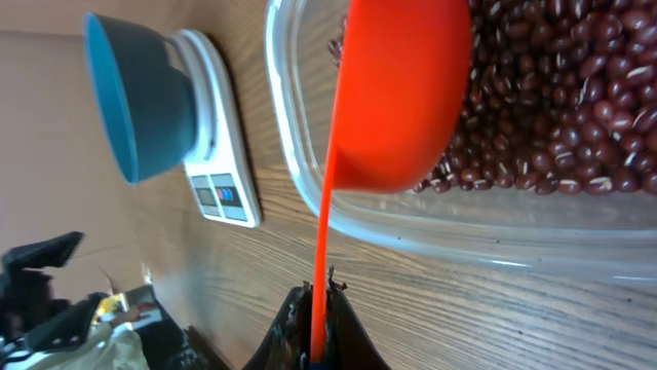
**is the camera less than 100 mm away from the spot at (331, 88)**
No

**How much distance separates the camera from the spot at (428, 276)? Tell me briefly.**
In this image, the depth of the spot at (428, 276) is roughly 20.5 cm.

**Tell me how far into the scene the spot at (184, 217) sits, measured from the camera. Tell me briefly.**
From the lens, the spot at (184, 217) is about 59.6 cm away.

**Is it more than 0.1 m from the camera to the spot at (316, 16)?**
Yes

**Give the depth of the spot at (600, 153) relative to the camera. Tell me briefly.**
In camera coordinates, the spot at (600, 153) has a depth of 9.8 cm.

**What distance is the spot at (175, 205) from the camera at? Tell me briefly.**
In this image, the depth of the spot at (175, 205) is roughly 62.8 cm.

